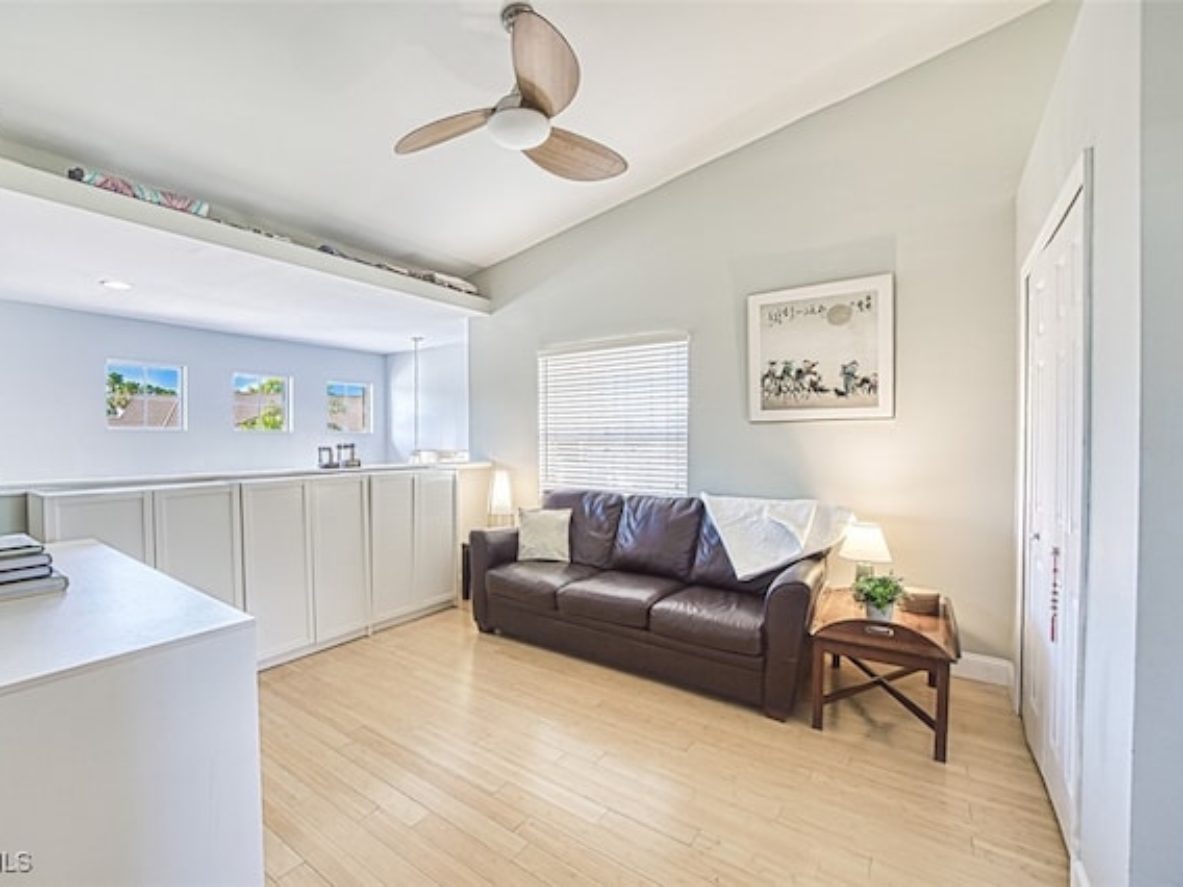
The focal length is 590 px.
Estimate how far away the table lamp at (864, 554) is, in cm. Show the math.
Endpoints: (852, 520), (874, 574)
True size ≈ 29.6 cm
Apparent size = sqrt((874 - 852)^2 + (574 - 520)^2) = 58 px
Distance = focal length * true size / apparent size = 590 * 29.6 / 58 = 301.1 cm
